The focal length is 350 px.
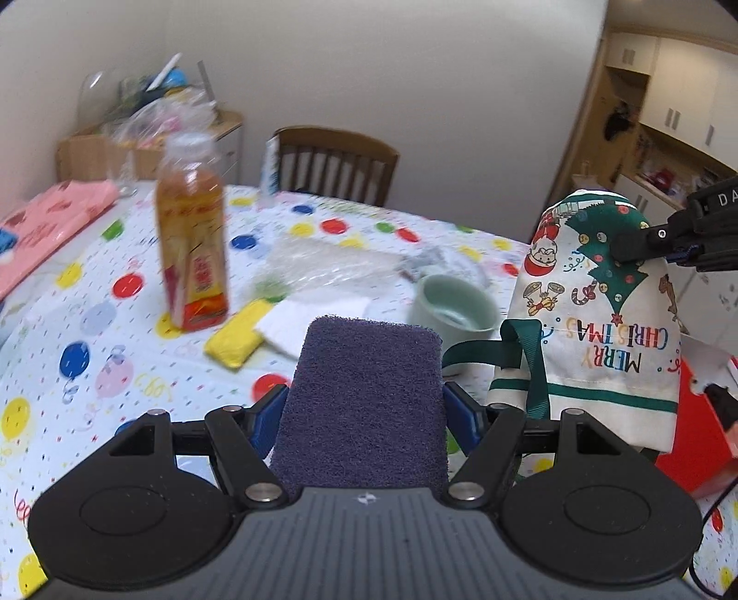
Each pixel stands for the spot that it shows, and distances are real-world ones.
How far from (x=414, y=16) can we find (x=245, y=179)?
2.844ft

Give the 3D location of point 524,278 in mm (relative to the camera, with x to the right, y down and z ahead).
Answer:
(94, -18, 189)

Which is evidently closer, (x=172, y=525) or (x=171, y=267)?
(x=172, y=525)

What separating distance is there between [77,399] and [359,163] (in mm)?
1139

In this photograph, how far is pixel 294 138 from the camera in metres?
1.075

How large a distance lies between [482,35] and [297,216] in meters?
1.025

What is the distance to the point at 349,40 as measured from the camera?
0.902 meters

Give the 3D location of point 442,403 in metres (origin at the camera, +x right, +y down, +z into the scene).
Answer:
(0.031, 0.039, 0.134)

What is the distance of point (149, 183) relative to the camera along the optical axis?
0.562m

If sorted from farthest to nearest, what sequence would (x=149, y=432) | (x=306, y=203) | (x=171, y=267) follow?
(x=306, y=203) > (x=171, y=267) > (x=149, y=432)

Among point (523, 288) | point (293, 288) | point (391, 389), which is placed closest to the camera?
point (391, 389)

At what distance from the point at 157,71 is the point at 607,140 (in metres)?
3.334

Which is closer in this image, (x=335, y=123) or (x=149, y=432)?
(x=149, y=432)

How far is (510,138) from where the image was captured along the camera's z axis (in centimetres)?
114.7

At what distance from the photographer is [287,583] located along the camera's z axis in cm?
3.7

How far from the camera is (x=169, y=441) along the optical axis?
0.072 meters

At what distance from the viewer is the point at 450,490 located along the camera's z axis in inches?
2.34

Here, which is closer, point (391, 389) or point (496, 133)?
point (391, 389)

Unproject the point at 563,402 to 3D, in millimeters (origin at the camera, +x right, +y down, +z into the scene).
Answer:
(98, 47, 148)

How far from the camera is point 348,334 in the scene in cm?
16.3

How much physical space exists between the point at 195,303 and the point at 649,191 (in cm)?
268.2

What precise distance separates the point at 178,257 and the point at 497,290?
1.418ft

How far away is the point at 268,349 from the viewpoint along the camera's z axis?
1.045ft
